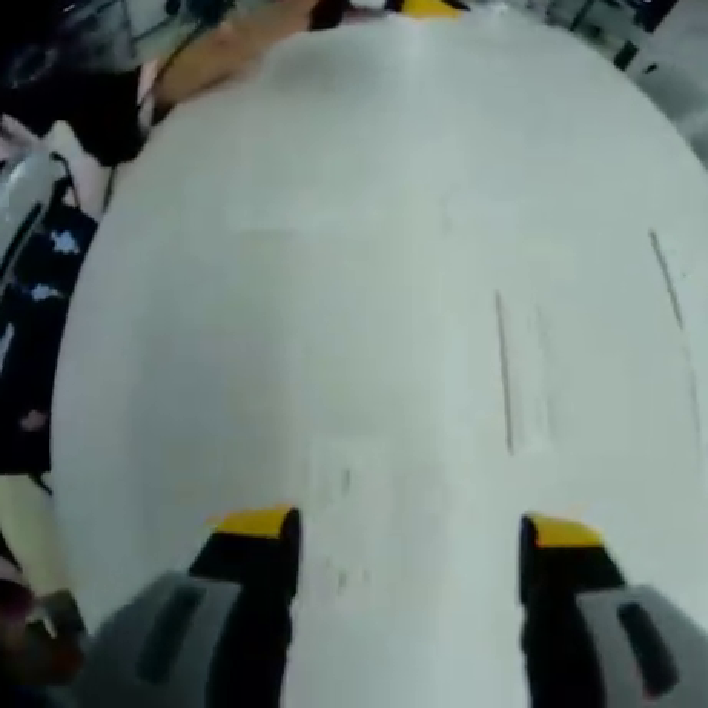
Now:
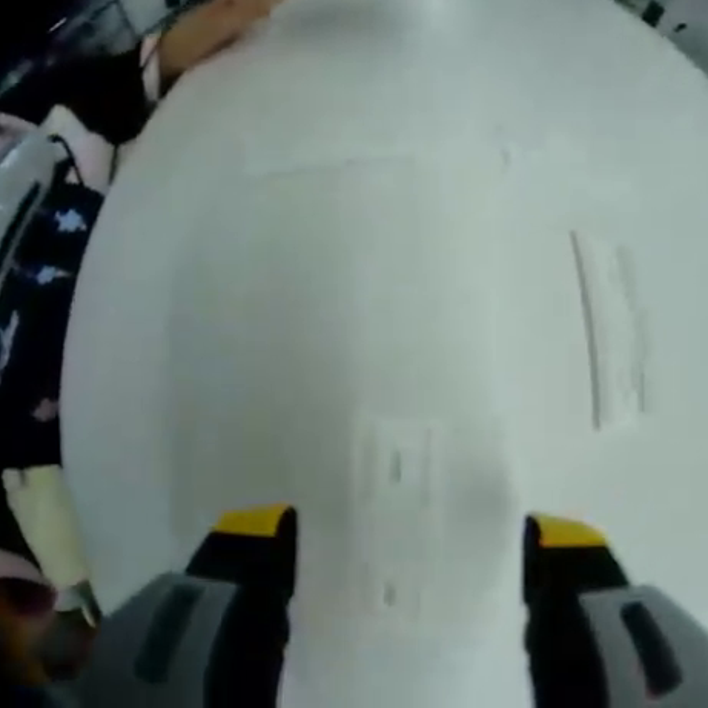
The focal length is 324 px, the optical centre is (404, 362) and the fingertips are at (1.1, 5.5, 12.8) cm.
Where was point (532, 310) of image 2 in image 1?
[456, 357]
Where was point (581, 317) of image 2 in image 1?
[498, 361]
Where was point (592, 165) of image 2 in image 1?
[525, 226]
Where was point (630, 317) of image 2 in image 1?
[543, 360]
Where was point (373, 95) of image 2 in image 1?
[341, 155]
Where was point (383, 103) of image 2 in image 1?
[348, 164]
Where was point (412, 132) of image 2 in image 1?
[370, 196]
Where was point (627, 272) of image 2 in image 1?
[542, 326]
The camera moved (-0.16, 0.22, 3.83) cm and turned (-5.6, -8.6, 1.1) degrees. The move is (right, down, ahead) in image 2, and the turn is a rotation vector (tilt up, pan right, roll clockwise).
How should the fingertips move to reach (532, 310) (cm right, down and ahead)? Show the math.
Match in image 1: (456, 357)
Lens distortion: too large to triangulate
Estimated depth ~ 13.7 cm
Right of the camera ~ 5.8 cm
Down from the camera ~ -2.3 cm
Offset = (right, down, depth) - fingertips = (5.8, -2.3, 13.7) - (1.1, 5.5, 12.8) = (4.7, -7.8, 0.9) cm
If I closed now, would that point be between the fingertips? no
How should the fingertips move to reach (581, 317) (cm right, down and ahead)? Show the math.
Match in image 1: (498, 361)
Lens distortion: too large to triangulate
Estimated depth ~ 13.8 cm
Right of the camera ~ 8.5 cm
Down from the camera ~ -2.2 cm
Offset = (right, down, depth) - fingertips = (8.5, -2.2, 13.8) - (1.1, 5.5, 12.8) = (7.4, -7.7, 1.0) cm
If I closed now, would that point be between the fingertips? no
